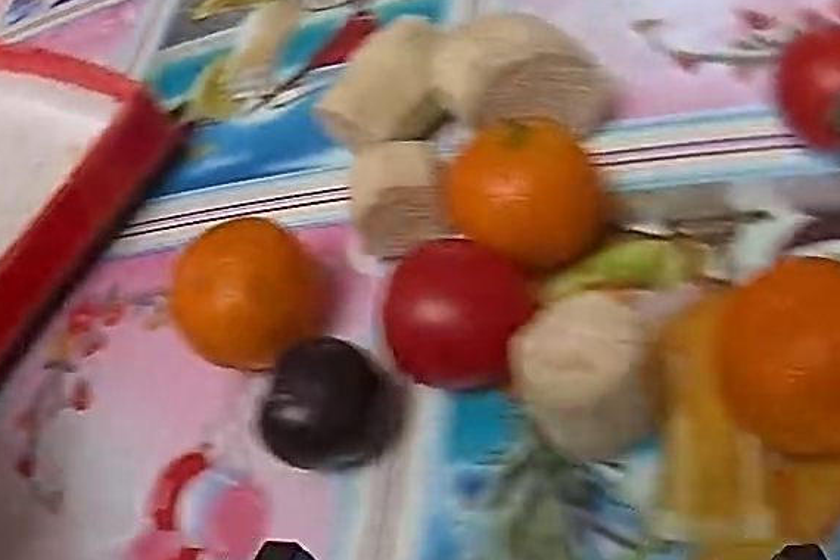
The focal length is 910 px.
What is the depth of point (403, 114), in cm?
22.9
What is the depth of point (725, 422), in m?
0.176
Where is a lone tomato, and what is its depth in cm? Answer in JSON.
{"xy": [833, 80], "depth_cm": 18.8}
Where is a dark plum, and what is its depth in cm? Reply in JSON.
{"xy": [329, 404], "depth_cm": 17.9}
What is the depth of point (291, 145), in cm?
26.1
